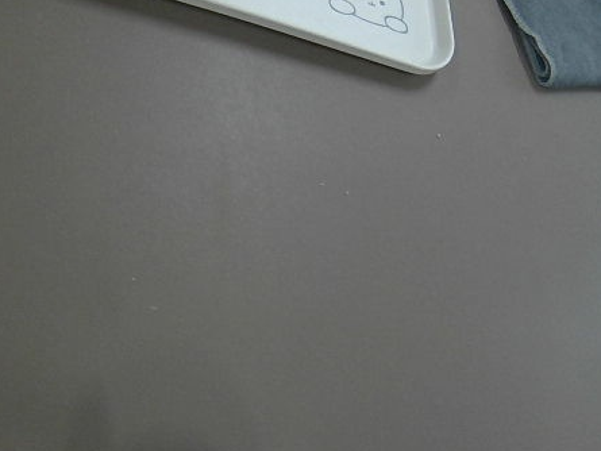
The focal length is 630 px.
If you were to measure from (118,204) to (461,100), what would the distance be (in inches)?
9.71

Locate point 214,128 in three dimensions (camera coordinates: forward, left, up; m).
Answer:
(0.331, 0.045, 0.050)

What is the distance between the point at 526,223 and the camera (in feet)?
1.35

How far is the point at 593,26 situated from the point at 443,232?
27.1 cm

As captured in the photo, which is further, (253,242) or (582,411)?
(582,411)

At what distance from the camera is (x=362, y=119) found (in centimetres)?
38.0

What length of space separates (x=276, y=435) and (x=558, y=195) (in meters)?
0.27

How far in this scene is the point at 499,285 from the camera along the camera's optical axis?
0.38 metres

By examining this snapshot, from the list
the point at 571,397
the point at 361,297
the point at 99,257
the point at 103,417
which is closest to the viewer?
the point at 103,417

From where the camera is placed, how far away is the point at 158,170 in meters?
0.31

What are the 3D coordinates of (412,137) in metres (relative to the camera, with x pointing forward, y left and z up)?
(0.393, -0.070, 0.055)

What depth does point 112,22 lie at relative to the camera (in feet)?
1.07

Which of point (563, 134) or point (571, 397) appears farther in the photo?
point (563, 134)

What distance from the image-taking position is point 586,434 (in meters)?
0.37

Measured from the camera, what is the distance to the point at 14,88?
0.29m

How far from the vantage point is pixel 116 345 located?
26.9cm

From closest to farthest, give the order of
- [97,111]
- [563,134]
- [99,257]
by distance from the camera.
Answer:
[99,257] → [97,111] → [563,134]

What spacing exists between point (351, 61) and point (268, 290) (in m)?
0.17

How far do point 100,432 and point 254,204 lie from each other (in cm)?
13.2

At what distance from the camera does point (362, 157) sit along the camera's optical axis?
0.37m

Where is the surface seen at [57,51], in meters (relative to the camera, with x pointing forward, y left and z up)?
(0.308, 0.116, 0.083)

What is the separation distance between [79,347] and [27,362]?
0.066 ft

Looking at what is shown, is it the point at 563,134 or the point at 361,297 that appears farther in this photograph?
the point at 563,134
